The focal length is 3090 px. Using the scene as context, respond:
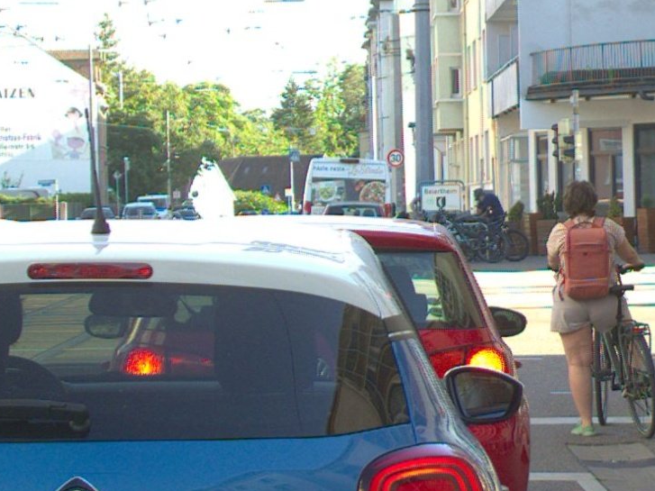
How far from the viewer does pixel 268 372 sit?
5.80 meters

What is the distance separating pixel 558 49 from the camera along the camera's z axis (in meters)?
73.8

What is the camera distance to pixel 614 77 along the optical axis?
241 feet

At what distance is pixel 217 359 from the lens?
5.70 meters

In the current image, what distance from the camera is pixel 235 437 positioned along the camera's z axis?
566cm

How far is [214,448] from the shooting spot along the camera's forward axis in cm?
566

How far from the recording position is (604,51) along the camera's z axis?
7362cm

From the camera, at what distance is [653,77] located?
7353 cm
